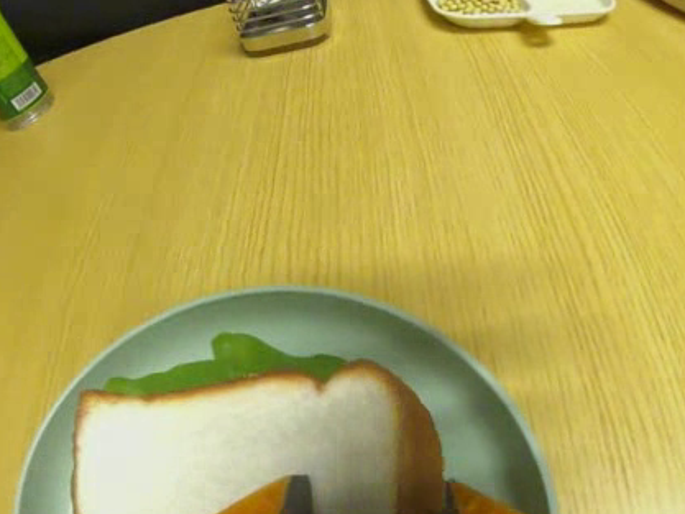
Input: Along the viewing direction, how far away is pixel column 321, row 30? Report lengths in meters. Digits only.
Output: 0.416
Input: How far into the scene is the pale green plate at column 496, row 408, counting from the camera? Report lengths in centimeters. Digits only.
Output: 17.5
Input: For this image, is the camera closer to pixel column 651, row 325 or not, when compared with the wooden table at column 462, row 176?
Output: Yep
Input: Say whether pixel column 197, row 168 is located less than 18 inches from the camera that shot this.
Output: Yep
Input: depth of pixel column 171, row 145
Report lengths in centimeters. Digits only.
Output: 36.8
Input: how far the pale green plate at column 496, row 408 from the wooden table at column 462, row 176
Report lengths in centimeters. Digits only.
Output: 15.6
